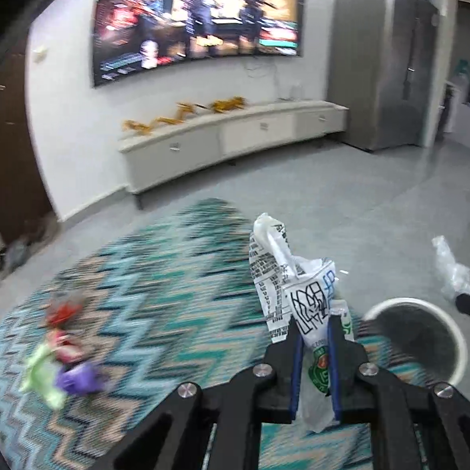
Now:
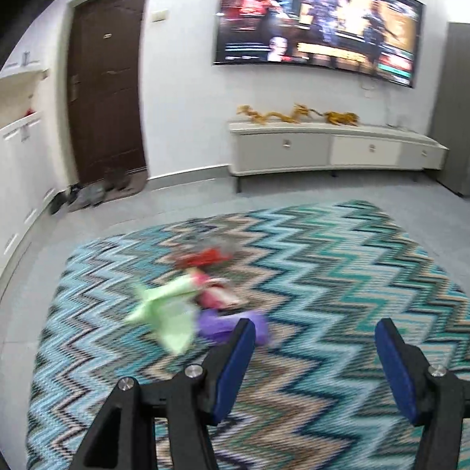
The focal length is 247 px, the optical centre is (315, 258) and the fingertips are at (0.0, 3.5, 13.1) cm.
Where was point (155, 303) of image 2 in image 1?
[33, 369]
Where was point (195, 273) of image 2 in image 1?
[55, 333]
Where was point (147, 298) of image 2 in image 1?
[30, 366]
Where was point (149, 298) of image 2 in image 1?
[28, 367]
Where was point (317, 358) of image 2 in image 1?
[143, 397]
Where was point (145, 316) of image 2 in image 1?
[31, 383]
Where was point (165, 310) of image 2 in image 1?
[40, 373]
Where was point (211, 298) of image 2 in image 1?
[63, 355]
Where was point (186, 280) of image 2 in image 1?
[46, 344]
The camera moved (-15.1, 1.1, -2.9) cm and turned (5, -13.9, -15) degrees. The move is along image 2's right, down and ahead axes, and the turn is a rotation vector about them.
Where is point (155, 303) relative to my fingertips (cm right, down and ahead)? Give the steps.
Same point in image 1: (33, 369)
Lens distortion: too large to triangulate
Estimated depth ≈ 20.2 cm
Right of the camera ≈ -15.8 cm
Down from the camera ≈ 4.4 cm
From the fingertips = (right, down, depth) - fingertips = (-15.8, 4.4, 20.2) - (0.0, 3.5, 13.1) = (-15.8, 0.9, 7.1) cm
Between the fingers? no
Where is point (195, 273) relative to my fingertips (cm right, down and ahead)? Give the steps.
Same point in image 1: (55, 333)
Lens distortion: too large to triangulate
Estimated depth ≈ 25.5 cm
Right of the camera ≈ -13.6 cm
Down from the camera ≈ 1.7 cm
From the fingertips = (right, down, depth) - fingertips = (-13.6, 1.7, 25.5) - (0.0, 3.5, 13.1) = (-13.6, -1.8, 12.4) cm
Between the fingers? no
